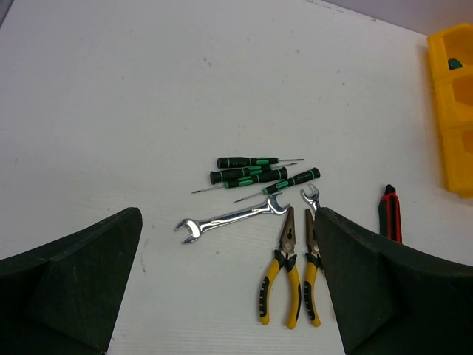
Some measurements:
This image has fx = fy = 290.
Looking at this photo directly, which side of the picture is the stubby green screwdriver @ [312, 174] on, left or right?
=> right
Should a hand pushing the pliers @ [281, 260] toward the gripper rest on its right side, camera's view?
=> yes
Someone told to hand over the left one of the wrench @ [197, 227] and the stubby green screwdriver @ [312, 174], as seen in this photo, gives the wrench @ [197, 227]. Was that wrong?
=> no
A guess about which side of the pliers @ [281, 260] the wrench @ [197, 227] is on turned out incorrect. Which side was guessed, left or right?
=> right
